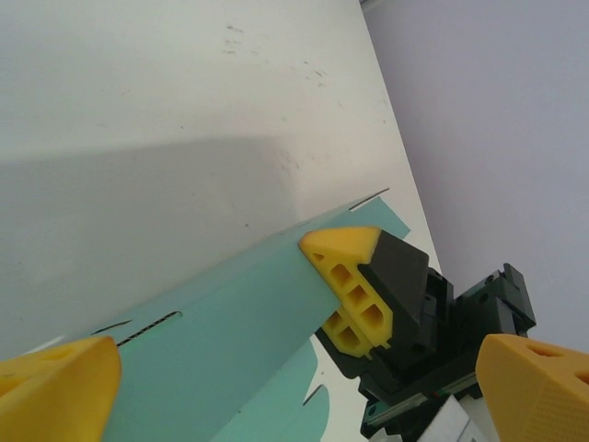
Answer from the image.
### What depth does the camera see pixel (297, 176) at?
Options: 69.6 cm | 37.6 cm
37.6 cm

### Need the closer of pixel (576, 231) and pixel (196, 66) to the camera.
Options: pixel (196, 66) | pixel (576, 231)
pixel (196, 66)

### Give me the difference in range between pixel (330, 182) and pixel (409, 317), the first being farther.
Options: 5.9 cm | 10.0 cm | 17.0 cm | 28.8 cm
28.8 cm

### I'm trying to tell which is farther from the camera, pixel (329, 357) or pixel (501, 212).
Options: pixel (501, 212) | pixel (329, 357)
pixel (501, 212)

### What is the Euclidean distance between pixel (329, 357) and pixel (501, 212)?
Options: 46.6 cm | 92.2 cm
46.6 cm

